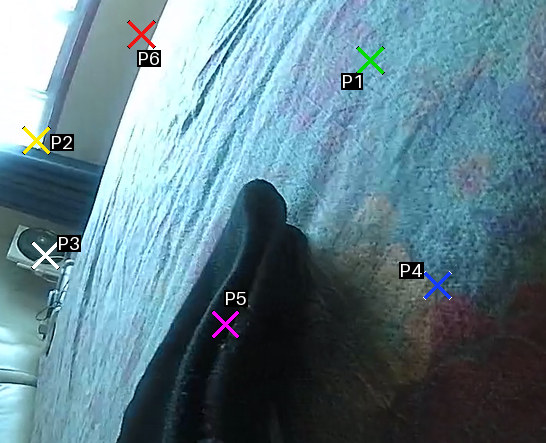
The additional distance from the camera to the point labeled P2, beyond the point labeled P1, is 2995 millimetres.
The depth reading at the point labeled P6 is 2978 millimetres.
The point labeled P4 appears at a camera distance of 129 millimetres.
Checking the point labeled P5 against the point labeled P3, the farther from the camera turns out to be the point labeled P3.
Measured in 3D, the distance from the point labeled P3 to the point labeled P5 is 3136 millimetres.
